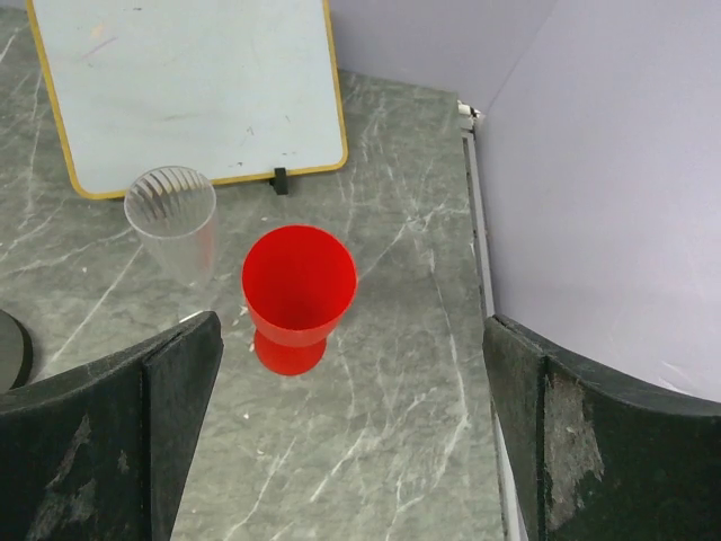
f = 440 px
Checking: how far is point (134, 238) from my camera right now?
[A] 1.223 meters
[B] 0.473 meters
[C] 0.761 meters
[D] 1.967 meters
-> B
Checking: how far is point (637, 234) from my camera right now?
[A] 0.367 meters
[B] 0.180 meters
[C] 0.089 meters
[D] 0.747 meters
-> A
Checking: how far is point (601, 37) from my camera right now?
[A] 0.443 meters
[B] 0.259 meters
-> A
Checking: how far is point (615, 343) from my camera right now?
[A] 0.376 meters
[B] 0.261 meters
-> A
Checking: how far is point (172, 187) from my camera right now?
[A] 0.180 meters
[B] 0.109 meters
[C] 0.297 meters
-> C
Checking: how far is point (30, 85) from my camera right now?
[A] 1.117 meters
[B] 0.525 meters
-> B
